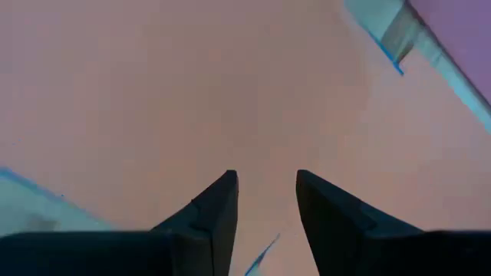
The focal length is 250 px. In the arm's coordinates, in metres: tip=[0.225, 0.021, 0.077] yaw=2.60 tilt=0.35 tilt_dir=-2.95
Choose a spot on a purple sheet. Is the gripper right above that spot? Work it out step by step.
Purple sheet: at (457, 18)
Where the gripper would land: (233, 154)
Error right in the image ≈ 0.195 m
Error up in the image ≈ 0.109 m
Image right, in the arm's axes = (cos(yaw), sin(yaw)) = (cos(2.60), sin(2.60)) = (-0.857, 0.516)
Image up, in the arm's axes = (-sin(yaw), cos(yaw)) = (-0.516, -0.857)
Move = error right × image right + error up × image up = 0.195 × (-0.857, 0.516) + 0.109 × (-0.516, -0.857) = (-0.223, 0.007) m
New position = tip + move = (0.225, 0.021) + (-0.223, 0.007) = (0.002, 0.028) m
Length of the move = √((-0.223)² + 0.007²) = 0.223 m
Lined up (within 0.02 m)? 0.223 ≥ 0.02, so no
